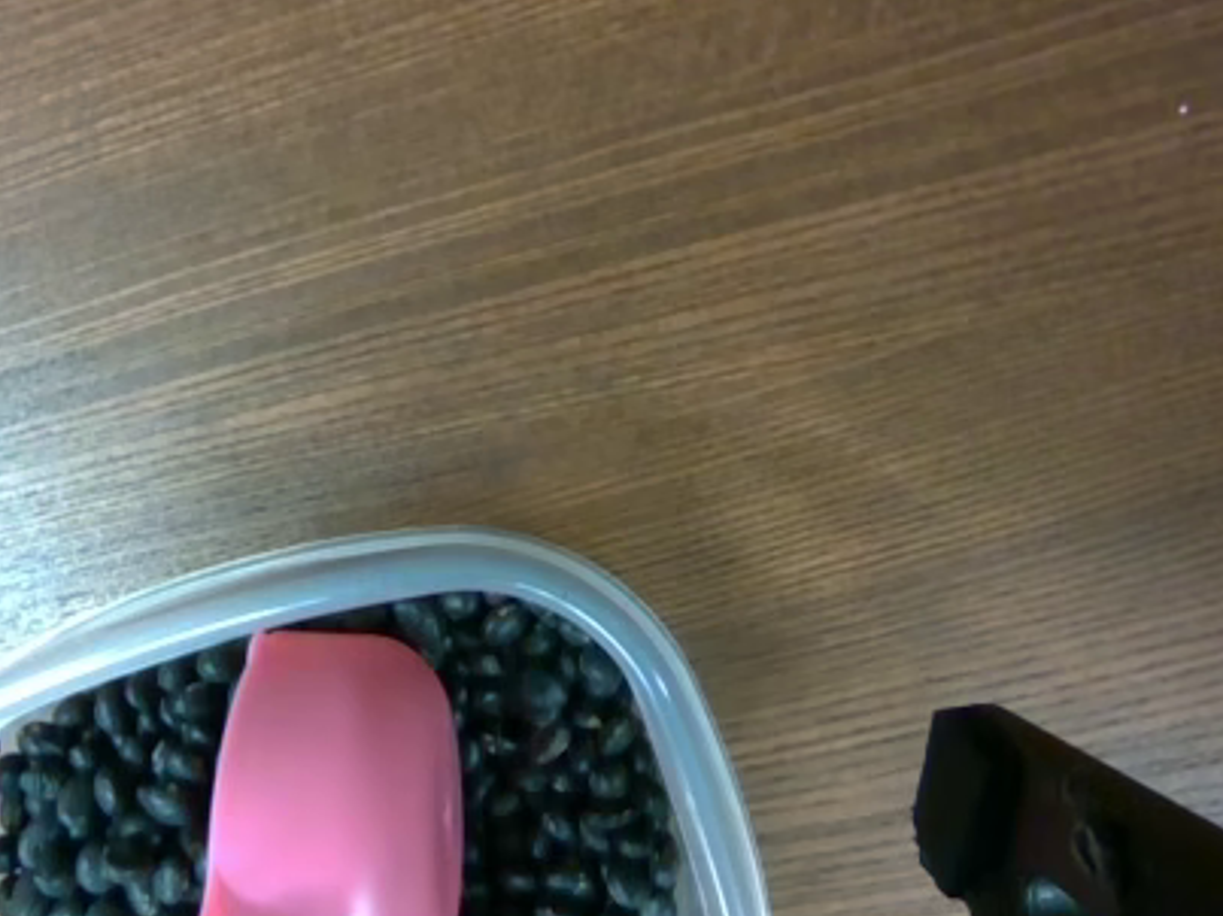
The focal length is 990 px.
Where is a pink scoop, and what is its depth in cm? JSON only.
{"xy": [338, 784], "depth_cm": 16.8}
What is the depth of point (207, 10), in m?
0.253
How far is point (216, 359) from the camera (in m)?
0.254
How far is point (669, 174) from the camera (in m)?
0.237
